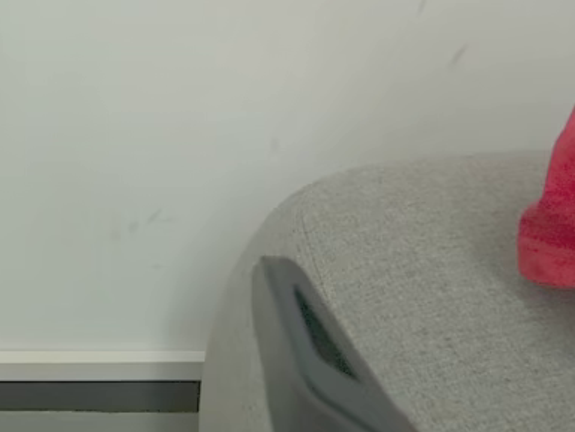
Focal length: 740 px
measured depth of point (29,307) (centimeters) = 59.8
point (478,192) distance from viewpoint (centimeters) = 38.6
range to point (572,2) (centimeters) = 54.7
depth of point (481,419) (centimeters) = 26.8
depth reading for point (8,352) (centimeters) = 61.8
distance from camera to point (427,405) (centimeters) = 27.7
